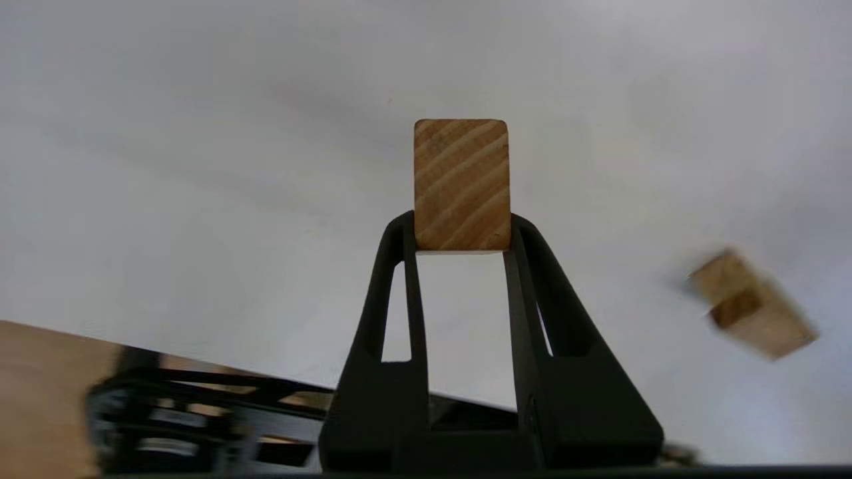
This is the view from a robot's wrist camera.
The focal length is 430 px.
Judging by the image, how wide do you think the rectangular block near (462, 213) is? Tell me briefly. The rectangular block near (462, 213): about 23 mm.
Give me the range from the camera to the rectangular block near (462, 213). Tell me briefly. Roughly 105 mm from the viewpoint.
